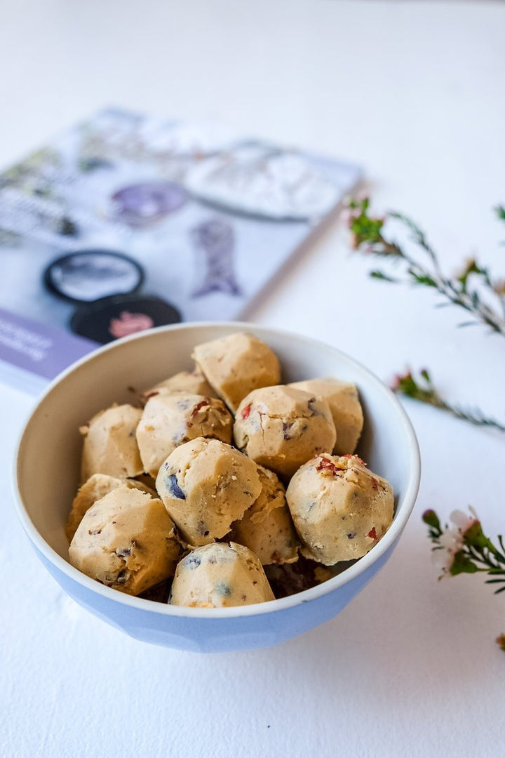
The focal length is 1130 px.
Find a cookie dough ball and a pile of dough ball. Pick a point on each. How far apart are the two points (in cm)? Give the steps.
Cookie dough ball: at (339, 508), depth ≈ 39.8 cm
Pile of dough ball: at (227, 485), depth ≈ 40.0 cm
Offset across the image ≈ 4.0 cm
Depth offset = 40.0 - 39.8 = 0.2 cm
Total distance = sqrt(offset across the image^2 + depth offset^2) = sqrt(4.0^2 + 0.2^2) = 4.0 cm
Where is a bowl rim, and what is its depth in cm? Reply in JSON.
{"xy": [232, 609], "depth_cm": 36.7}
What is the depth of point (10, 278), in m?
0.600
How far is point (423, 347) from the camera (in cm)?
57.2
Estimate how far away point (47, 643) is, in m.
0.428
